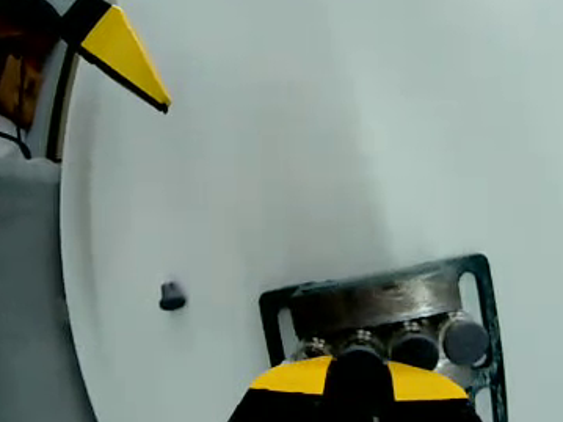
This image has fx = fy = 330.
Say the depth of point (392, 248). ~18.4 centimeters.
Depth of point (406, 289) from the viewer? ~13.8 centimeters.
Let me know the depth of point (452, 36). ~19.2 centimeters.
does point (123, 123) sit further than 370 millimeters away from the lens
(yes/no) No.
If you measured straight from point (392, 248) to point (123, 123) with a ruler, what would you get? ~23.5 centimeters.
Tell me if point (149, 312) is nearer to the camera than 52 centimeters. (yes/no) Yes.
